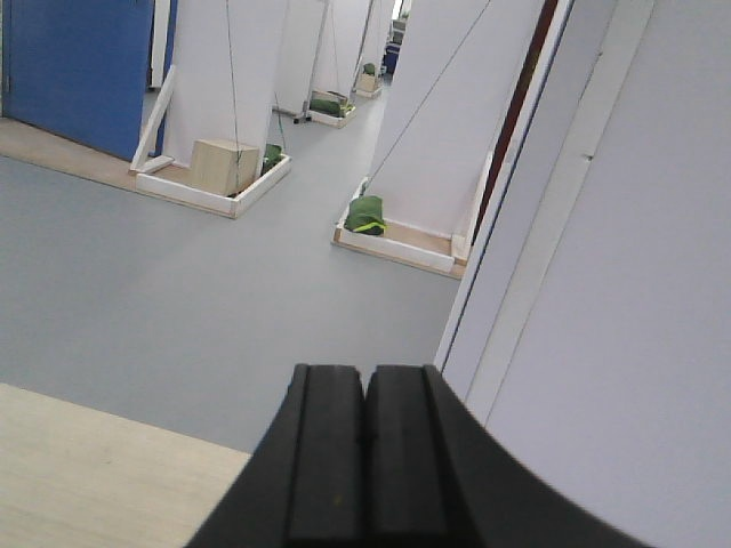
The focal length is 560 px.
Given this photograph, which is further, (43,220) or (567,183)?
(43,220)

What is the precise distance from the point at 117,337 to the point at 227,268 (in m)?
0.631

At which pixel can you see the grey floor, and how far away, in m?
(171, 275), 2.118 m

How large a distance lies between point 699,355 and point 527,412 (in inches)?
6.83

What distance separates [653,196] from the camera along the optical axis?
19.77 inches

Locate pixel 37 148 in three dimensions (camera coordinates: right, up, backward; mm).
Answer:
(-1686, 566, -2947)

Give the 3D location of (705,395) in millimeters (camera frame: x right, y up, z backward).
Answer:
(338, -136, -561)

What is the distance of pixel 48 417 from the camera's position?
4.472 feet

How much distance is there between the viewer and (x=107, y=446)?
1.326m

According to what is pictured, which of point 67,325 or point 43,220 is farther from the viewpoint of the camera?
point 43,220

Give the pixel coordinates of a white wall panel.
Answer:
[641,287]

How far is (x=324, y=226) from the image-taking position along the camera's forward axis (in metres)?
2.963

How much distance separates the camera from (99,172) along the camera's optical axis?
9.323 ft

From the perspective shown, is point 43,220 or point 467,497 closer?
point 467,497

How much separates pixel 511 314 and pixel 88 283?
68.97 inches

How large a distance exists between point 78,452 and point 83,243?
3.601 ft

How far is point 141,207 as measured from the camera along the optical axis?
103.21 inches

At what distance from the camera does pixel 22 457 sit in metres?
1.246

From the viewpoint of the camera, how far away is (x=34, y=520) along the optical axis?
3.677 ft
